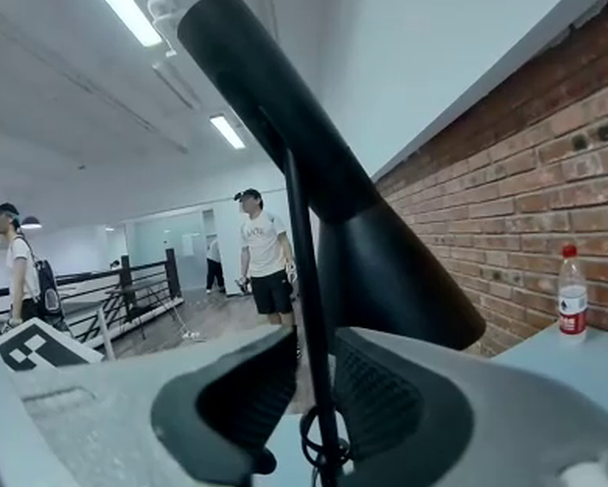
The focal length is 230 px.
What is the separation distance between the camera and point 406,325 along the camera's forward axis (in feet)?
0.451

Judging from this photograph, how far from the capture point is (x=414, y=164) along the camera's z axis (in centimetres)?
114.4

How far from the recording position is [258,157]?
461.0 cm

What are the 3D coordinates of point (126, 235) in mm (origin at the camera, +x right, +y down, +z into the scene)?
(-4547, -95, 5241)

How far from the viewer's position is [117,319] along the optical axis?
139.28 inches

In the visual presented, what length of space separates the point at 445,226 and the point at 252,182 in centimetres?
420.5

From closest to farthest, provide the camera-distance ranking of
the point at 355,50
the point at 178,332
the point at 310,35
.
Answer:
1. the point at 355,50
2. the point at 310,35
3. the point at 178,332

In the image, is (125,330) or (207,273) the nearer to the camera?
(125,330)

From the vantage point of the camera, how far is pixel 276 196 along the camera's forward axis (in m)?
4.663

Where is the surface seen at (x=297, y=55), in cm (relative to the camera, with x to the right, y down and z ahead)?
(-8.0, -207.2, 211.1)

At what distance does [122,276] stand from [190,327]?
2.072 m

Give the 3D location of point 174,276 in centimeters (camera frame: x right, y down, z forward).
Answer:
(-292.8, 79.1, 500.6)

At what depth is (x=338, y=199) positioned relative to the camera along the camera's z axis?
0.142 meters

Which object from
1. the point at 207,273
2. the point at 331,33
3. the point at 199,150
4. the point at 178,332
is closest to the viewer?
the point at 331,33

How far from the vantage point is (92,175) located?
14.386ft

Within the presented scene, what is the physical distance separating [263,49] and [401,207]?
153.6cm

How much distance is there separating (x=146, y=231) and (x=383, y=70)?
21.754 feet

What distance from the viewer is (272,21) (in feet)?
5.178

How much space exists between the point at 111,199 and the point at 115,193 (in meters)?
0.190

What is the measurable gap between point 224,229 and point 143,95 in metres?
2.902

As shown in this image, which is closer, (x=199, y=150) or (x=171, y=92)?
(x=171, y=92)

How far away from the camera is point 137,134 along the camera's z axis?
354.9 cm

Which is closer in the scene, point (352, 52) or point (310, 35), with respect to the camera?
point (352, 52)
